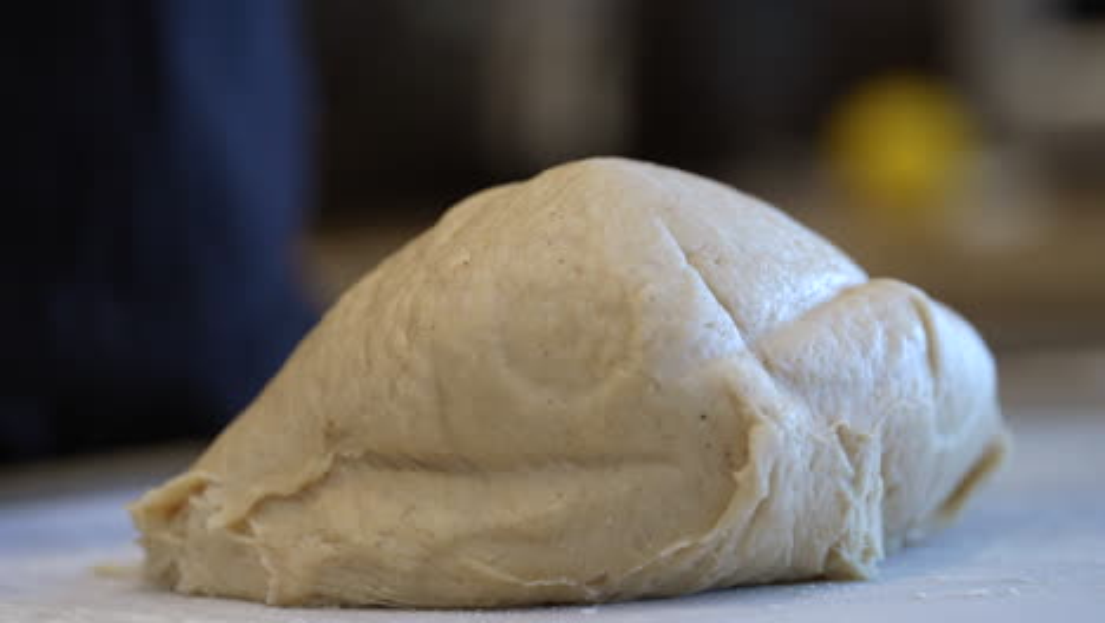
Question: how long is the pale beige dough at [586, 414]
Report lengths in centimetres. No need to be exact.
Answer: About 23 cm, I think.

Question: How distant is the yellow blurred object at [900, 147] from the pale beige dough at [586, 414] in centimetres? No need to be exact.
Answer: That's roughly 84 cm.

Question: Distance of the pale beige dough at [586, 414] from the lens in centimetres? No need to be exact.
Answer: It's about 55 cm away.

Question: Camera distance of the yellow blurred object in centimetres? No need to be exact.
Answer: Looks like 135 cm.

